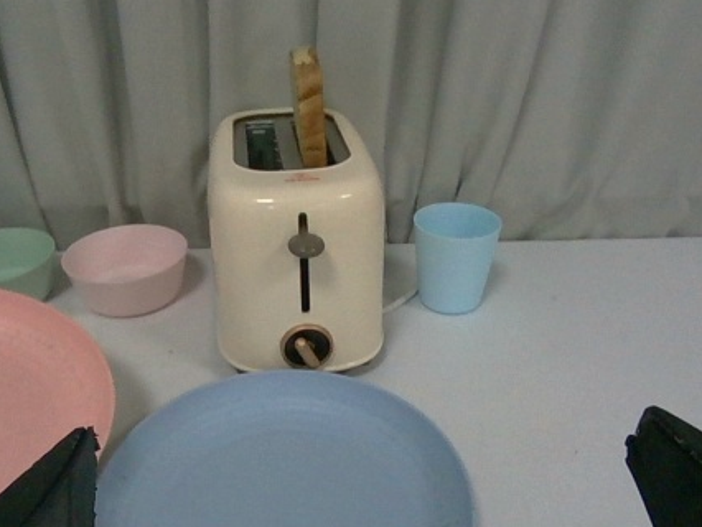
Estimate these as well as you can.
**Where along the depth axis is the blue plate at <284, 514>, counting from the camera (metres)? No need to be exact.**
0.40 metres

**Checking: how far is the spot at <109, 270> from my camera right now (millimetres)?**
652 millimetres

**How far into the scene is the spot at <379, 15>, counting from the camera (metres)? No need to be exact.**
0.57 metres

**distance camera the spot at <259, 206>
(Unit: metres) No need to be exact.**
0.44 metres

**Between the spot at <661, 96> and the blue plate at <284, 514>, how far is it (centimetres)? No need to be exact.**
53 centimetres

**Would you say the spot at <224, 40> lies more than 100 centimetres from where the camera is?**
nope

